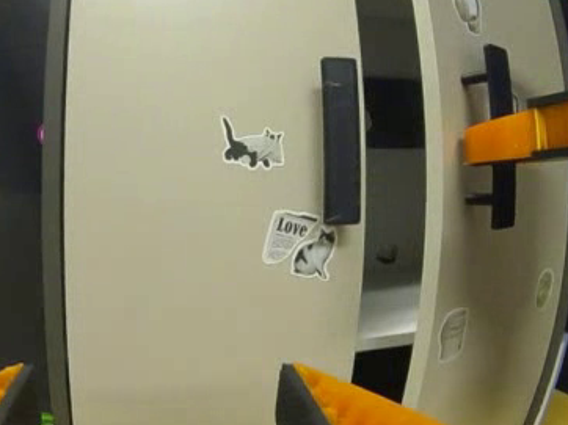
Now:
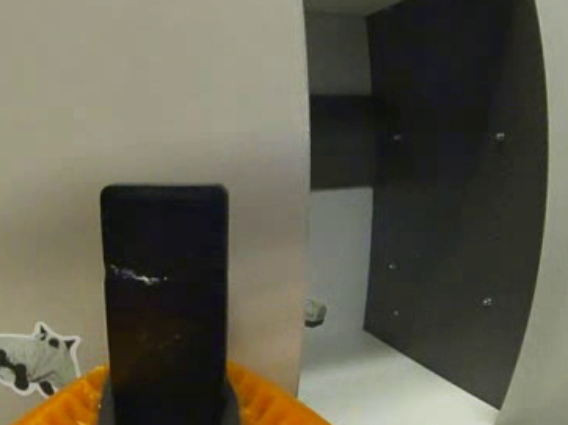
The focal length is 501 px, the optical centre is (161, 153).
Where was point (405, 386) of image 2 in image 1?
hidden
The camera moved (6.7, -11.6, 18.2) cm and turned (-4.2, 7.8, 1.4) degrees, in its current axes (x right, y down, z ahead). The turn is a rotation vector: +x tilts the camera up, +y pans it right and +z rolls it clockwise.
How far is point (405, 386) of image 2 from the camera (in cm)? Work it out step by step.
Match in image 1: hidden, so can't triangulate
Depth by eye ≈ 41.6 cm
